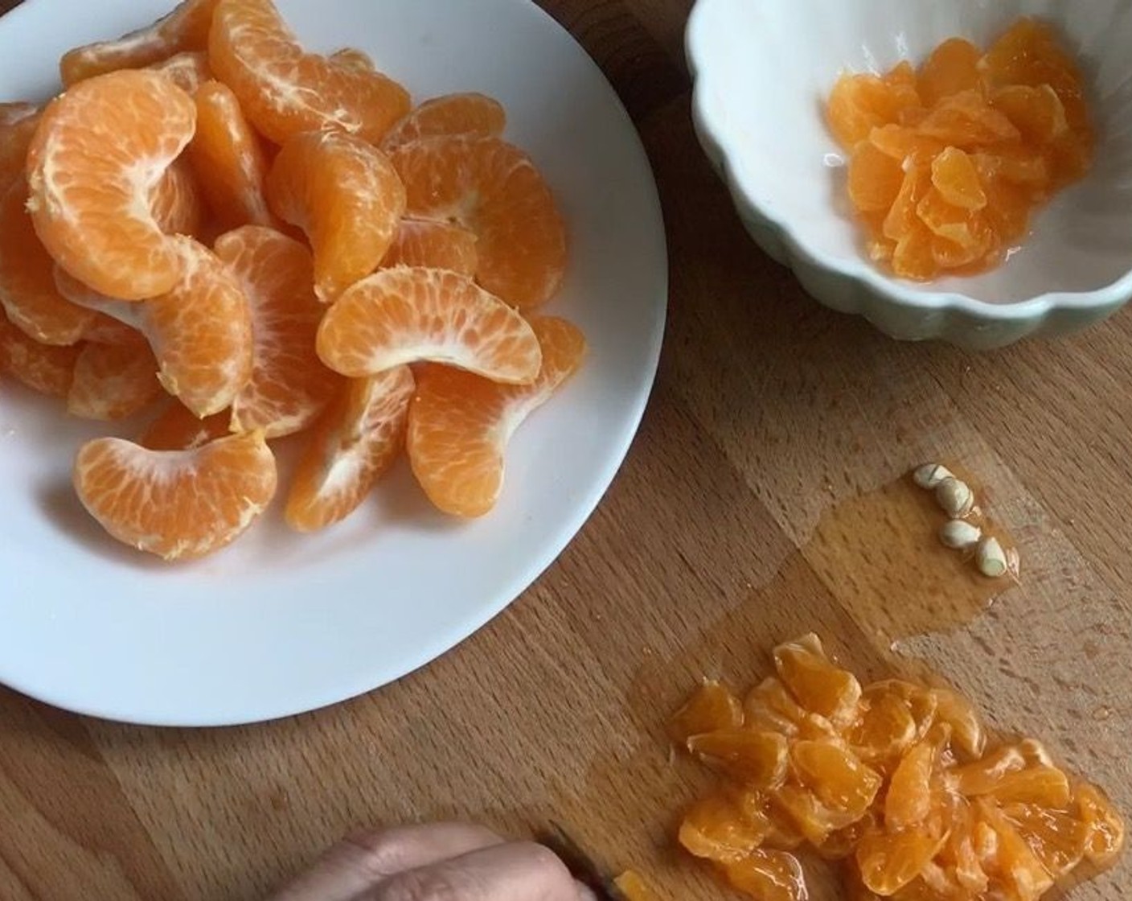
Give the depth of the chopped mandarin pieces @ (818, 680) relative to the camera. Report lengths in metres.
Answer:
0.456
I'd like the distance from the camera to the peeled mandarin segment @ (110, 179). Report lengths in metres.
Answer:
0.433
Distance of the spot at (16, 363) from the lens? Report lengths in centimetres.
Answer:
45.8
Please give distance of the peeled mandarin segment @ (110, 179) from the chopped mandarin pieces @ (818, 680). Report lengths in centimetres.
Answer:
17.9
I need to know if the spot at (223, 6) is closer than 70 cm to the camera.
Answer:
Yes.
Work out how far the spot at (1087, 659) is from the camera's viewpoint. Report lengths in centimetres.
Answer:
46.1
